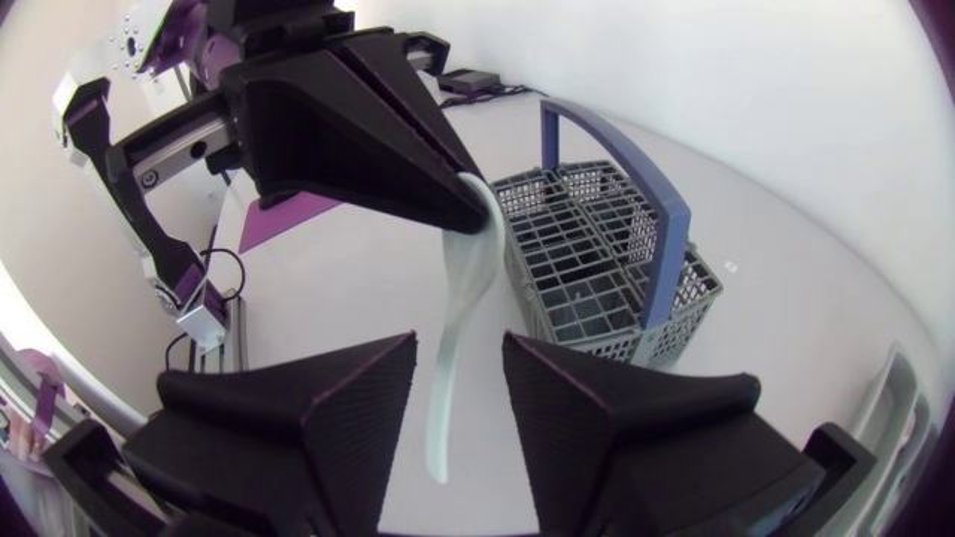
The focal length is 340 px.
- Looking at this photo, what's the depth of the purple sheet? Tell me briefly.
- 669 mm.
